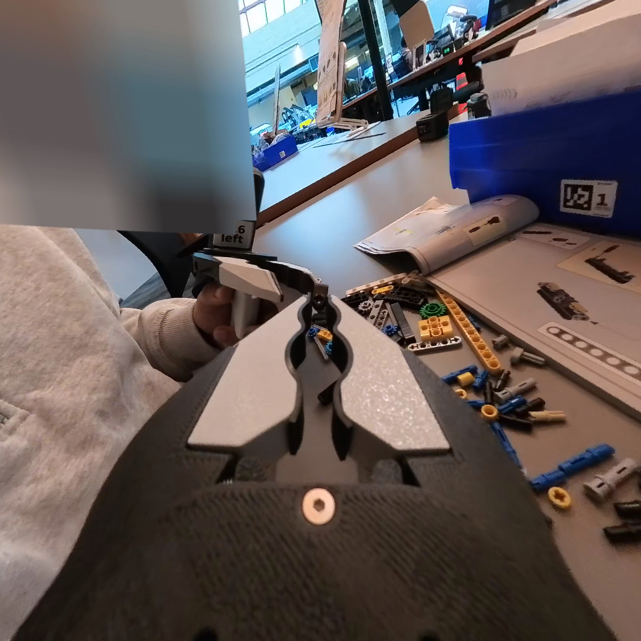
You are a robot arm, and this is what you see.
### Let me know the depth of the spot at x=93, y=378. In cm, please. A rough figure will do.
21

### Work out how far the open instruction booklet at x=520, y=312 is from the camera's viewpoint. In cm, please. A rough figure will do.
20

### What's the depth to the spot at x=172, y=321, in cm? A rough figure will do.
31

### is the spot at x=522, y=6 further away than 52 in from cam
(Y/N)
Y

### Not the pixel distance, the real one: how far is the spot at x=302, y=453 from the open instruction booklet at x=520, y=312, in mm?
188

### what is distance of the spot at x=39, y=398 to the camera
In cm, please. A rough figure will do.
17

